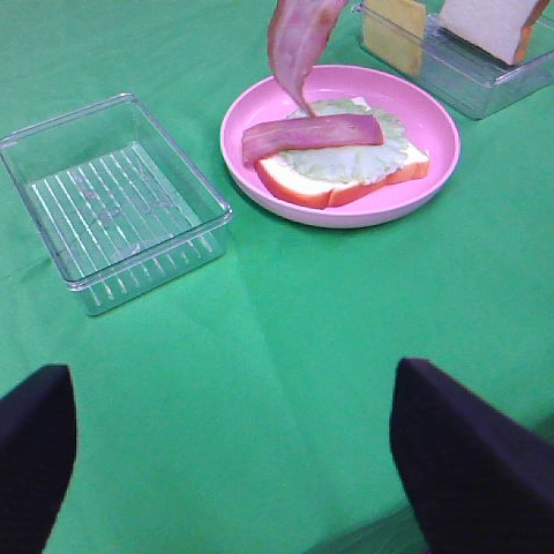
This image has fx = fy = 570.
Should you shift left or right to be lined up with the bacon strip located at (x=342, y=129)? right
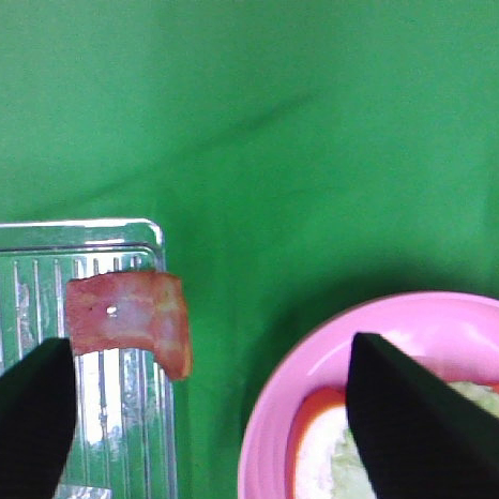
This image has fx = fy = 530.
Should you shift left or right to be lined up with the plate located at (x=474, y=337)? right
